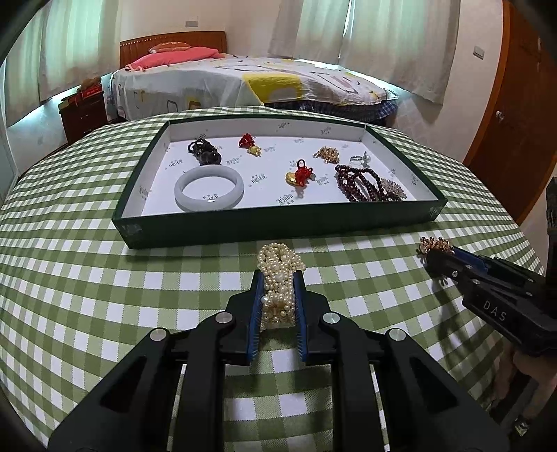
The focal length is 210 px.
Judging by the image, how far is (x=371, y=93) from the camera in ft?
3.426

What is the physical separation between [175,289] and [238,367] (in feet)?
0.221

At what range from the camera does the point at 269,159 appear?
0.262 meters

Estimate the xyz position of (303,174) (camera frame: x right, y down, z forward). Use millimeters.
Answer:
(26, -53, 224)

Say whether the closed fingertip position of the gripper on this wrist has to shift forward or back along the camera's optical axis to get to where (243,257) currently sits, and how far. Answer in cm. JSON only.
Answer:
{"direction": "forward", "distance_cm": 2.8}

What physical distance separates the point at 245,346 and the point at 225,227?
9.9cm

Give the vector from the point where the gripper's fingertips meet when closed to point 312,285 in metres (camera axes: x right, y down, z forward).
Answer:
(0.024, 0.009, 0.017)

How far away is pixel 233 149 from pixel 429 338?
11.88 inches

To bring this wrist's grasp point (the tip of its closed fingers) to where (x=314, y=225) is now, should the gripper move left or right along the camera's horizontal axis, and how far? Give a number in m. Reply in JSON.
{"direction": "right", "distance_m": 0.028}

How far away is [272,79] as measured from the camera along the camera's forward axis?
0.490m

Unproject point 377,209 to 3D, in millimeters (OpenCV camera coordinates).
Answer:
(86, -13, 173)

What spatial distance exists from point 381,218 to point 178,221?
0.172 meters

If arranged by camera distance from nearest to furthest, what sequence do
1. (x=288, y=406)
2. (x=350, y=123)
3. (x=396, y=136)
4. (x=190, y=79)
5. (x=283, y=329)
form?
(x=288, y=406) < (x=283, y=329) < (x=350, y=123) < (x=396, y=136) < (x=190, y=79)

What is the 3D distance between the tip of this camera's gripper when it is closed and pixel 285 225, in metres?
0.048

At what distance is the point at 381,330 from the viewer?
12.6 cm

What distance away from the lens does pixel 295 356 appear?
0.111m

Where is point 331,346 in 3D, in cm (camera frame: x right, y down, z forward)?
(1.8, 4.3, 6.4)

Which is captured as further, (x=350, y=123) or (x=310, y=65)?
(x=310, y=65)

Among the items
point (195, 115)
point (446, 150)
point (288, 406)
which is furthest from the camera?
point (446, 150)

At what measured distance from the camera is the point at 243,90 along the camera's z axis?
0.452 m

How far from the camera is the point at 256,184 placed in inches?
8.72

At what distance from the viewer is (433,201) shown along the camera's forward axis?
0.186 metres

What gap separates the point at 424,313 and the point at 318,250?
10.8 cm

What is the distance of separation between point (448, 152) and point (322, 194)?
1.724 metres

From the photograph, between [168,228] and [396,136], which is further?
[396,136]

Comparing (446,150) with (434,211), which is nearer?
(434,211)

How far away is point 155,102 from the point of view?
75.4 cm
